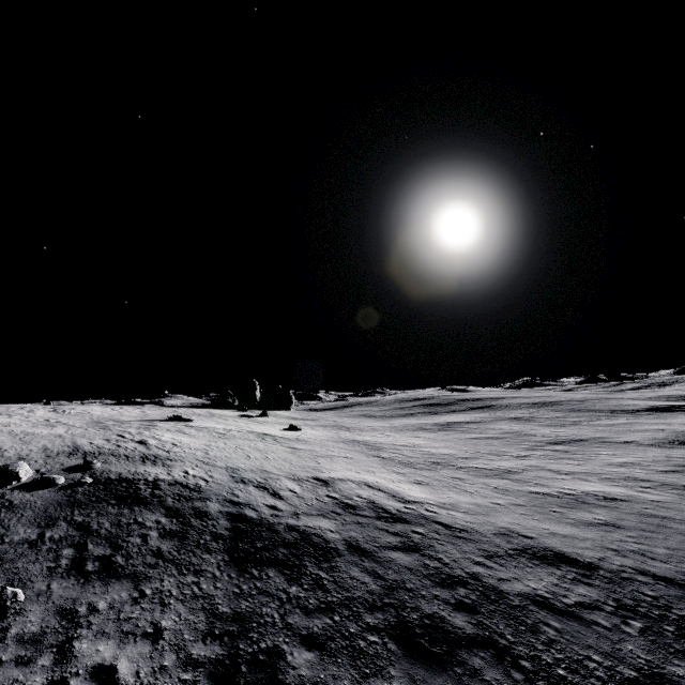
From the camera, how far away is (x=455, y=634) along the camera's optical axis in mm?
8336

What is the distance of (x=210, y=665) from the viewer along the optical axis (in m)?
7.32

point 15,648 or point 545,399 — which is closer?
point 15,648

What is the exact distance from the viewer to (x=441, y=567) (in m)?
10.9

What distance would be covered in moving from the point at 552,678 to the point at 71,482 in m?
18.0

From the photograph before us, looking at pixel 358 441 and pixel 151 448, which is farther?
pixel 358 441

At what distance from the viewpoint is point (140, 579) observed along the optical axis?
9.67 m

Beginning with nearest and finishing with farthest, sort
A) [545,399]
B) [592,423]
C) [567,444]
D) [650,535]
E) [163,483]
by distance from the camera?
[650,535]
[163,483]
[567,444]
[592,423]
[545,399]

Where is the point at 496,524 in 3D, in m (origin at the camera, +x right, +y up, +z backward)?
(6.38, -7.58, -14.23)

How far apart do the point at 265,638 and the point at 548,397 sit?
287 ft

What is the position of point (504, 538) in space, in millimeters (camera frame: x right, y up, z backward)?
(6177, -7482, -13047)

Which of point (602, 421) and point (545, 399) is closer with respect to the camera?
point (602, 421)

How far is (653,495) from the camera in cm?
1717

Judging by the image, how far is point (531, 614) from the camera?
8.93 metres

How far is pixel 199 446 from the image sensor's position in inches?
880

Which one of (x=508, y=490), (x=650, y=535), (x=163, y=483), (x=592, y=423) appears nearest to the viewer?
(x=650, y=535)

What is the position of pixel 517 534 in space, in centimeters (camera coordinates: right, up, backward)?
(681, -748, -1334)

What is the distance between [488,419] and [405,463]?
38.4 m

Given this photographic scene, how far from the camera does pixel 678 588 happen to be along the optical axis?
989 cm

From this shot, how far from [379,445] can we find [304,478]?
14.9 meters

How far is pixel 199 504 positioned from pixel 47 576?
17.5 feet

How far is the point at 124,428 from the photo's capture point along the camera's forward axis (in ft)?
85.7

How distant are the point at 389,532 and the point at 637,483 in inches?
619
